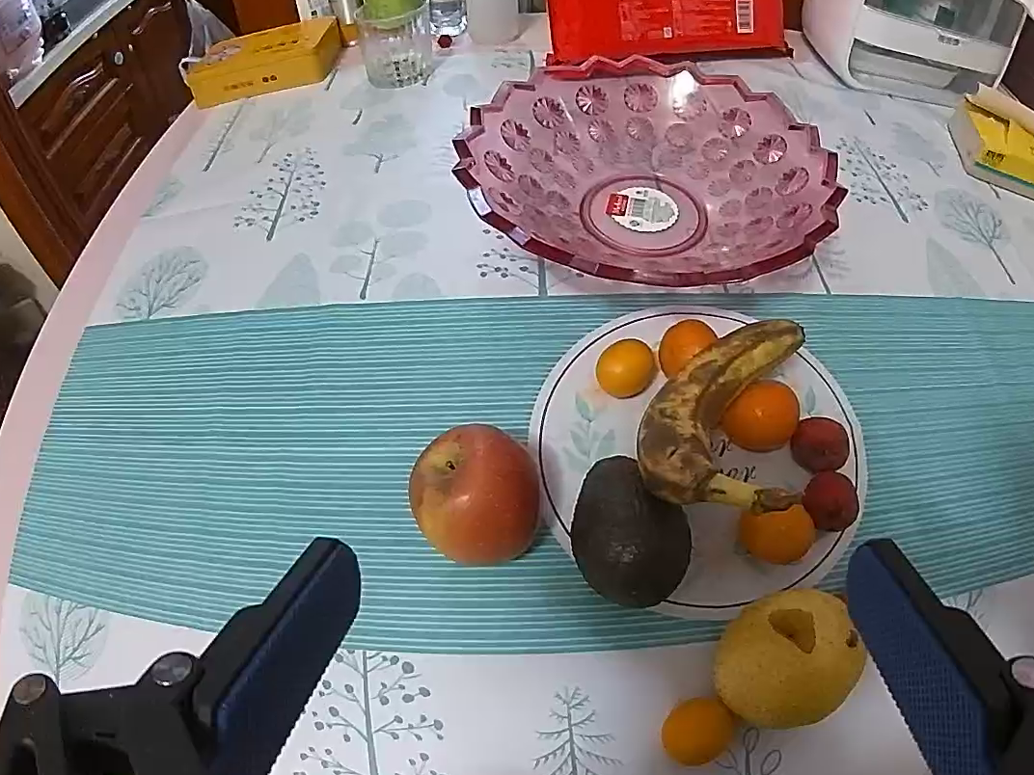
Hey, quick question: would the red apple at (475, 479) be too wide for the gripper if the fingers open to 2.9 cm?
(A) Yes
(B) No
A

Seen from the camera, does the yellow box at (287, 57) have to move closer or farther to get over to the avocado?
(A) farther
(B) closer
B

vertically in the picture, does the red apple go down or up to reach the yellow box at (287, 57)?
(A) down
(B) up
B

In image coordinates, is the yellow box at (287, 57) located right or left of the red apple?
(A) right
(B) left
B

